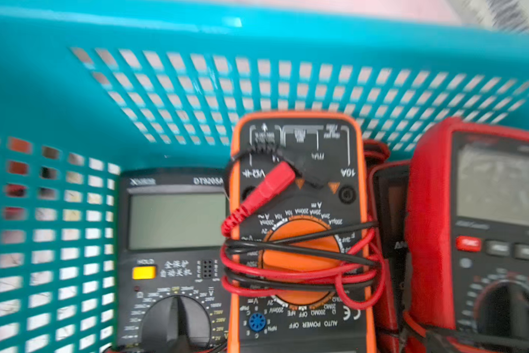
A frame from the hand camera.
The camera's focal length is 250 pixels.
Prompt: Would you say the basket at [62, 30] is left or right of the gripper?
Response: I'd say left.

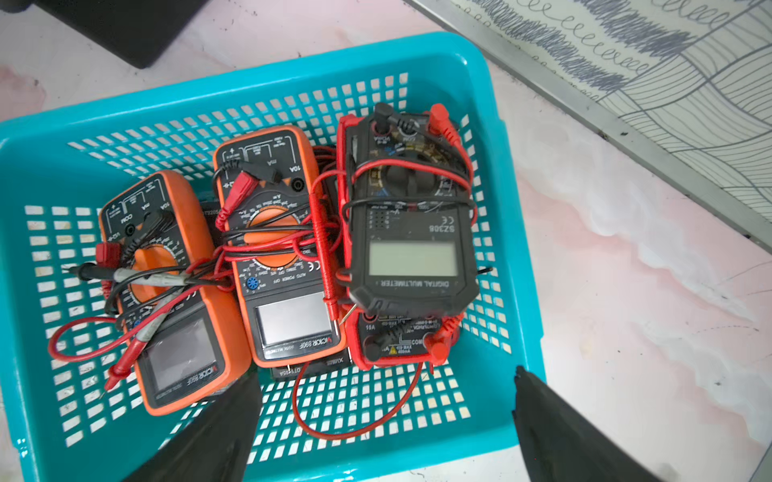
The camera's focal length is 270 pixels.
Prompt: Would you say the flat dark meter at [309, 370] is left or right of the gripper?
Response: I'd say left.

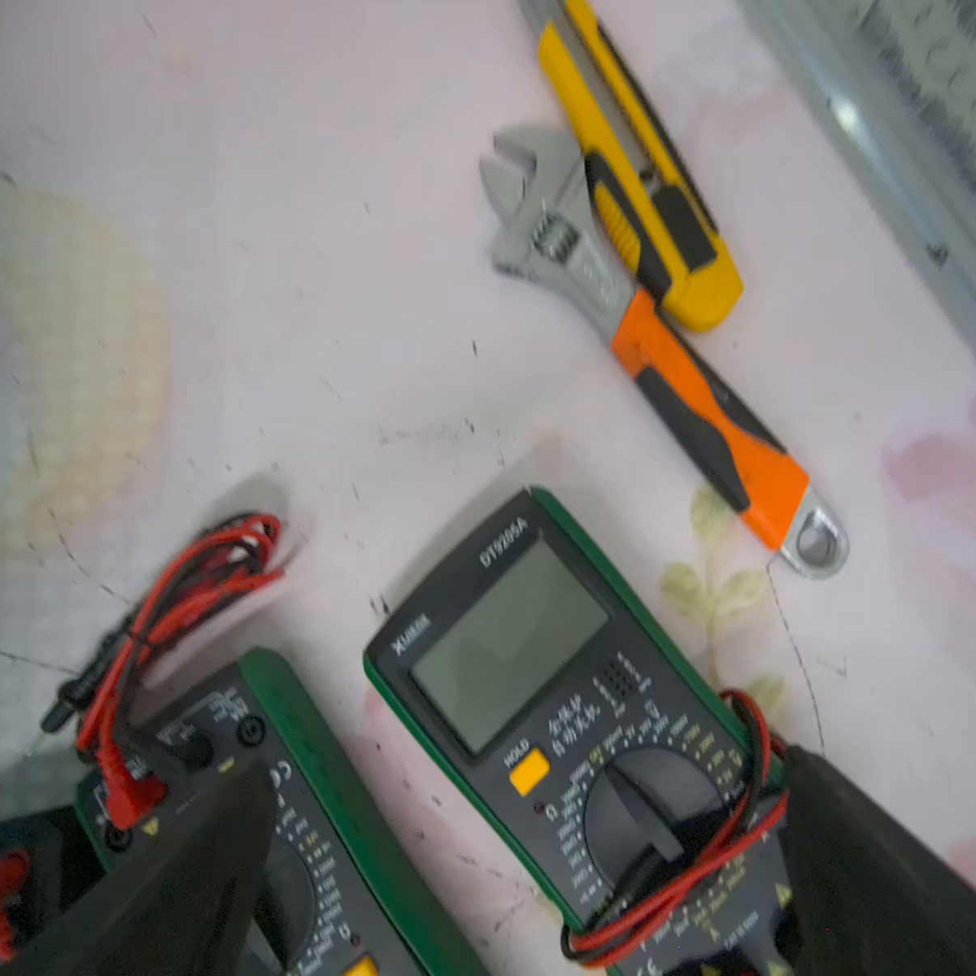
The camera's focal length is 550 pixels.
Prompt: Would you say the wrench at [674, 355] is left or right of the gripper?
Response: I'd say right.

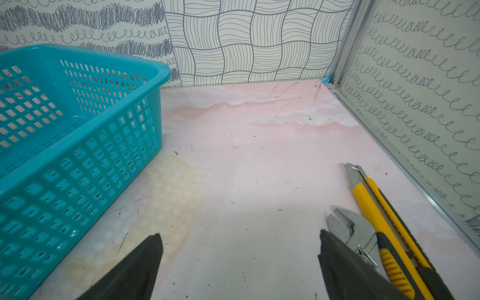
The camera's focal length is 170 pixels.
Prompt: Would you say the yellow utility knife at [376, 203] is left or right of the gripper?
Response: I'd say right.

